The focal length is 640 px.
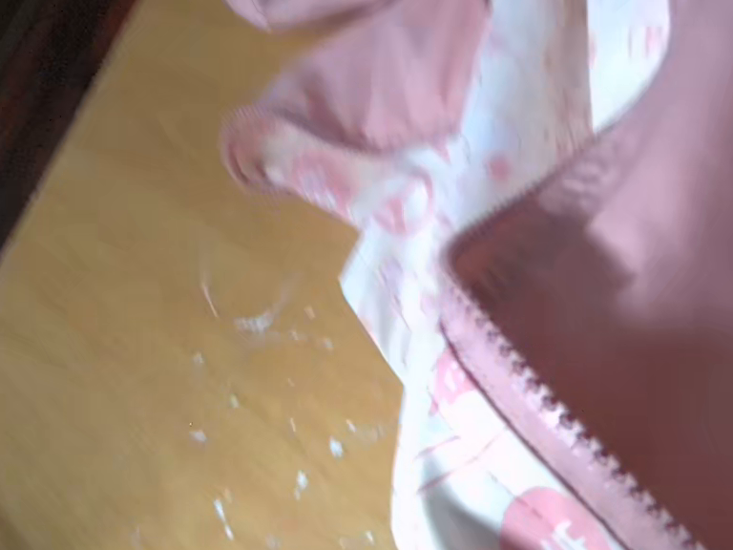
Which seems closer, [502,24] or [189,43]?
[502,24]

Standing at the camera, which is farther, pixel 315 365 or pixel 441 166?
pixel 315 365

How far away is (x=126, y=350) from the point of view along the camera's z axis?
0.48 metres

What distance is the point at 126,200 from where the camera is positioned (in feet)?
1.78

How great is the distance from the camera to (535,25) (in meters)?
0.28

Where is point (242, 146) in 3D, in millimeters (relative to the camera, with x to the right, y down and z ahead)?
(-65, -66, 413)

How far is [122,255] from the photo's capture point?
52.0cm

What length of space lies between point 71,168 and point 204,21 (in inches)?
6.33

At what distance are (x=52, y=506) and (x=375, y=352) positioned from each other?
26.7 cm

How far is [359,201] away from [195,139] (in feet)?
0.67

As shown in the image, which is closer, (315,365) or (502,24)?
(502,24)

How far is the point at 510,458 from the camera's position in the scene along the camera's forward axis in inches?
3.67

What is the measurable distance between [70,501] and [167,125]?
10.29 inches

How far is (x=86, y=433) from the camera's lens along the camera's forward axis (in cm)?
47.1

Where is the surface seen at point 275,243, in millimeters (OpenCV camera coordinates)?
(-50, -14, 421)

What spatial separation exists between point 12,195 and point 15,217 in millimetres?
19

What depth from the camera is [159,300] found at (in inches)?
18.65

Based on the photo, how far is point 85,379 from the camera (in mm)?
495

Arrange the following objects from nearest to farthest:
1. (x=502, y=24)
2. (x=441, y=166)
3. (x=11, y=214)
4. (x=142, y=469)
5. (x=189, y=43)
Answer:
(x=502, y=24) < (x=441, y=166) < (x=142, y=469) < (x=189, y=43) < (x=11, y=214)

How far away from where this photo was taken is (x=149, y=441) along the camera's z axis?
42.8cm

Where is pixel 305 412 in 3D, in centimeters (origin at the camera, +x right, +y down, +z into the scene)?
(-2.9, 7.1, 35.7)

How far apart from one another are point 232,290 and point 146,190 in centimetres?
14.1

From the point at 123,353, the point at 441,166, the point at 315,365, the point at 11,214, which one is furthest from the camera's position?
the point at 11,214
